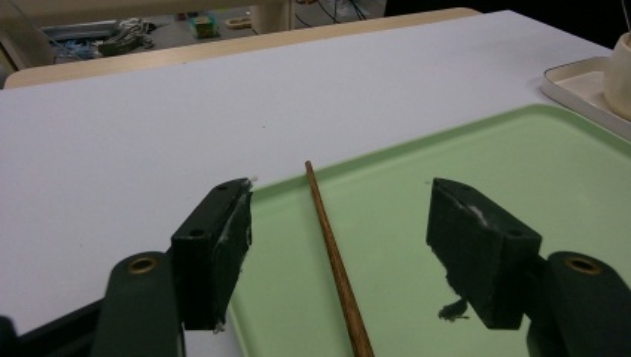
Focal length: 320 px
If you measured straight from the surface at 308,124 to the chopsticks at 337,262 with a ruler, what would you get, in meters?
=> 0.155 meters.
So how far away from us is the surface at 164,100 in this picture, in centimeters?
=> 33.1 centimeters.
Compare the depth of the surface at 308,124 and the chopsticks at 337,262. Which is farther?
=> The surface at 308,124.
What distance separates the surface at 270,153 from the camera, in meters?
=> 0.281 meters.
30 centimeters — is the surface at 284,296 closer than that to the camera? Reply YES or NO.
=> YES.
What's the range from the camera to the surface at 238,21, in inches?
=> 85.9 inches.
